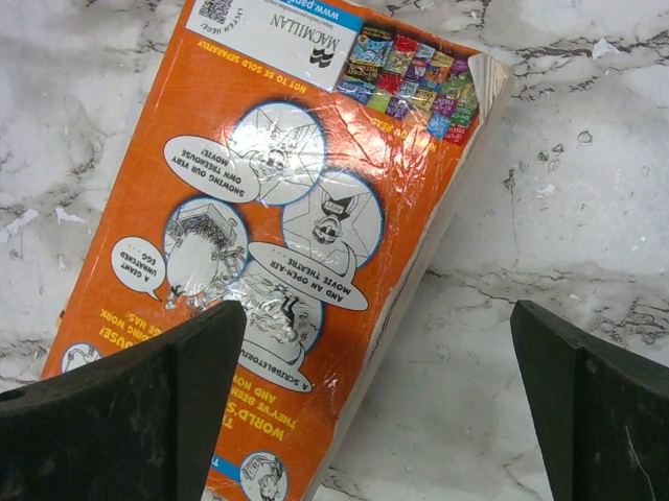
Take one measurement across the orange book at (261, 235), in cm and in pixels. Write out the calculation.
Actual size ≈ 12.9 cm
Edges: (121, 170), (408, 303)
Apparent size = sqrt((408 - 121)^2 + (303 - 170)^2) = 316 px
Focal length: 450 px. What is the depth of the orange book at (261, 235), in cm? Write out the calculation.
Depth = focal length * actual size / apparent size = 450 * 12.9 / 316 = 18.4 cm
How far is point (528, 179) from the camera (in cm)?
19.8
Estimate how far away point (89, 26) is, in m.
0.230
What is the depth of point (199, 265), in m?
0.177
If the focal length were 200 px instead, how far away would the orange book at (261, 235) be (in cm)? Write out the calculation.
Depth = focal length * actual size / apparent size = 200 * 12.9 / 316 = 8.2 cm
